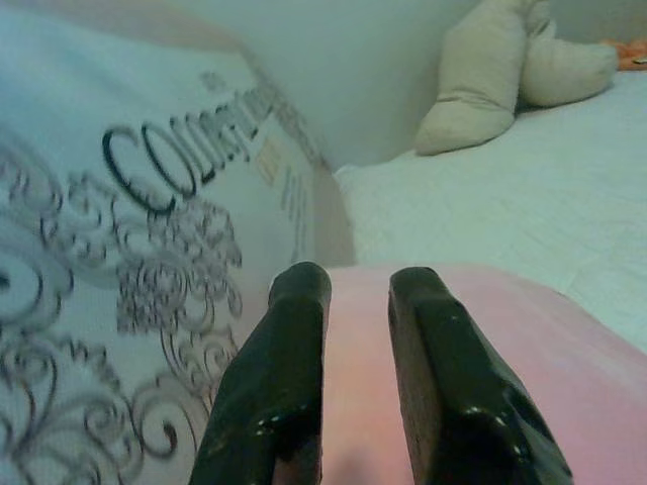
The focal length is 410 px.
<question>i need the depth for point (603, 169)
(a) 616 mm
(b) 994 mm</question>
<answer>a</answer>
<question>Which one is less deep in the scene, point (289, 194) or point (116, 279)?
(a) point (116, 279)
(b) point (289, 194)</question>
<answer>a</answer>
<question>what is distance of point (184, 304) to the camera
(a) 213 mm
(b) 44 mm
(c) 97 mm</question>
<answer>a</answer>
<question>How far does point (116, 279) sit from point (289, 194)?
(a) 291 mm
(b) 411 mm</question>
<answer>b</answer>
<question>Next, the distance between point (39, 421) and point (223, 357).
(a) 43 mm
(b) 105 mm
(c) 67 mm
(d) 163 mm</question>
<answer>b</answer>
